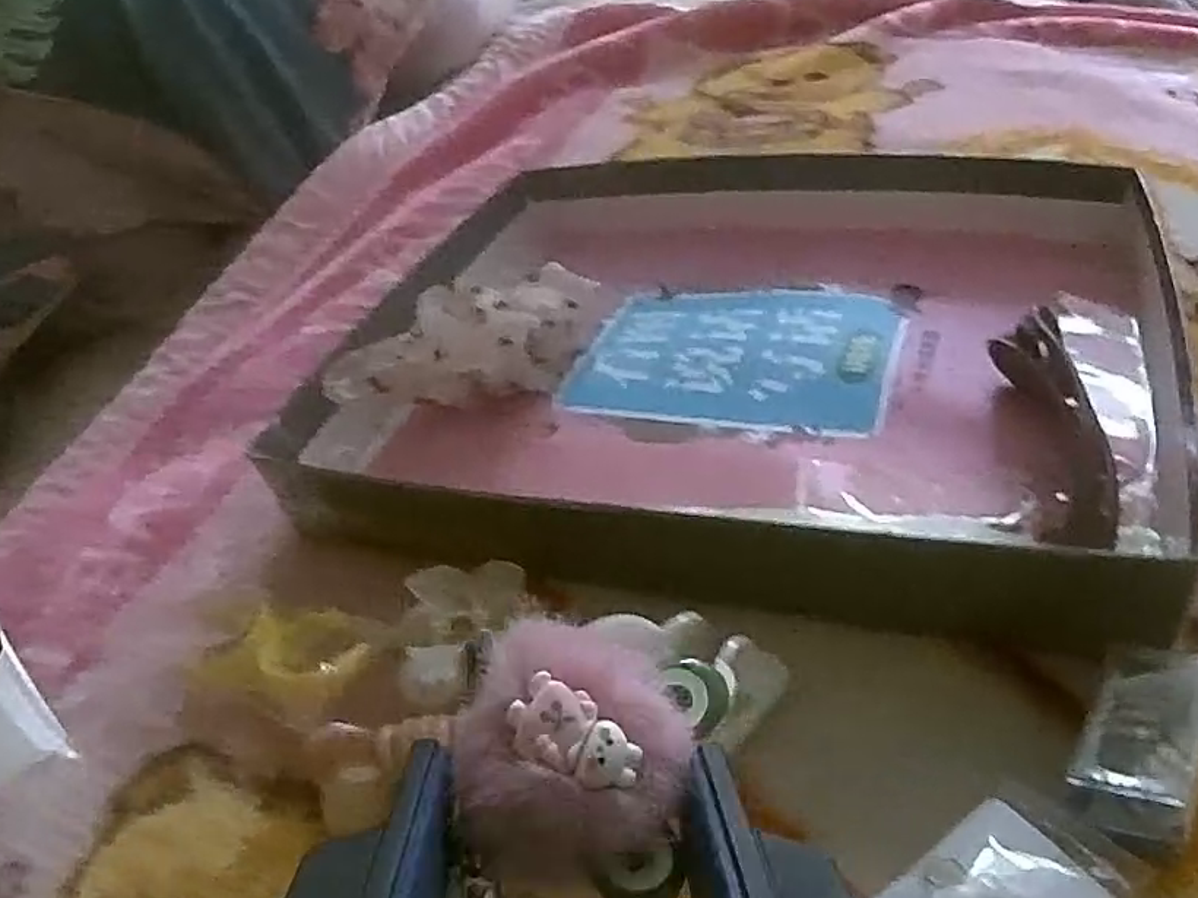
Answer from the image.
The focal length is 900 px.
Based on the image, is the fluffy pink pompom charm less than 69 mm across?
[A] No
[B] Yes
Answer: [B]
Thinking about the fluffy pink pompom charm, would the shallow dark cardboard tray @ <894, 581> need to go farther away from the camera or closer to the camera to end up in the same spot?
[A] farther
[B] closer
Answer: [B]
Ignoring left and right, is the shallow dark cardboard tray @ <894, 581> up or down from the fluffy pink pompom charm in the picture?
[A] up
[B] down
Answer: [A]
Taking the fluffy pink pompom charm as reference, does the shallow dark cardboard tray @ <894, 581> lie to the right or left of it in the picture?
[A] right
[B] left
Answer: [A]
